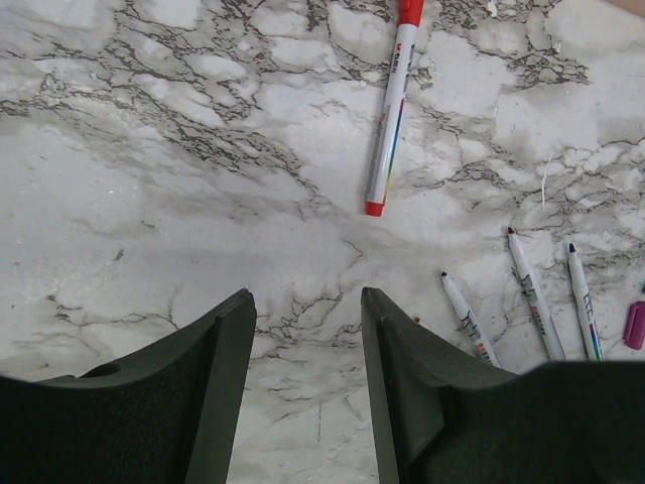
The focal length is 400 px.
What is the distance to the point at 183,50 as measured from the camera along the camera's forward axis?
0.18 m

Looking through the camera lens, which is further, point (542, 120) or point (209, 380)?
point (542, 120)

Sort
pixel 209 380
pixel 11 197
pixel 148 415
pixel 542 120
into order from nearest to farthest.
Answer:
pixel 148 415 < pixel 209 380 < pixel 11 197 < pixel 542 120

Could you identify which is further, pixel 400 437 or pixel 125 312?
pixel 125 312

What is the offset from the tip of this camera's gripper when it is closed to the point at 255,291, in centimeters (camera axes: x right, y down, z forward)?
(-3.1, 0.6, 6.7)

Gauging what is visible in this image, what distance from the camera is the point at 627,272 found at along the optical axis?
0.32 meters

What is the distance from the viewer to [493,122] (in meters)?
0.24

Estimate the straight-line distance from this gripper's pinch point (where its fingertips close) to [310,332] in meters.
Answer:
0.09

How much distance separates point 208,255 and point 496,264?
0.19 m

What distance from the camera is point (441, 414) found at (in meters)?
0.05

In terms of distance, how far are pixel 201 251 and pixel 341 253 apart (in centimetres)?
7.7

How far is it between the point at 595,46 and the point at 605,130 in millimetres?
56

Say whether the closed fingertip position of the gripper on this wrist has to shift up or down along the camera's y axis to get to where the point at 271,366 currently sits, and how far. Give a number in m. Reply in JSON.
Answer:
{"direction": "down", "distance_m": 0.051}

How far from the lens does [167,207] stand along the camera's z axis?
190 mm

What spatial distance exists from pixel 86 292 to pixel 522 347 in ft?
0.95

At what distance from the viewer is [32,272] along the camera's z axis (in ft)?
0.58

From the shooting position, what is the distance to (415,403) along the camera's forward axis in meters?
0.07

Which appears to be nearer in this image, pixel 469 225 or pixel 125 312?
pixel 125 312

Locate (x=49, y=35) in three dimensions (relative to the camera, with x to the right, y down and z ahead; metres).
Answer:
(-0.113, -0.086, 0.160)

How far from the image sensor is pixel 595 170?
0.917 feet

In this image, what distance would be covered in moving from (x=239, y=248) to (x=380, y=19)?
0.14 meters

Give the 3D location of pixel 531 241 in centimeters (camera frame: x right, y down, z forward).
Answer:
(14.4, -0.4, 27.5)

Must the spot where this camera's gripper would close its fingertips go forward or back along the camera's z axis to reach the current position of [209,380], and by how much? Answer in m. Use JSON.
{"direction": "back", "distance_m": 0.057}

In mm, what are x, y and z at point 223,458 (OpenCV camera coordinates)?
(-28, 56, 105)

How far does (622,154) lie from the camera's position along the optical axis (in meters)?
0.28

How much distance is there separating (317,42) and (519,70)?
129 mm

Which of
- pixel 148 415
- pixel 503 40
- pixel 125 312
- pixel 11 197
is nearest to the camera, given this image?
pixel 148 415
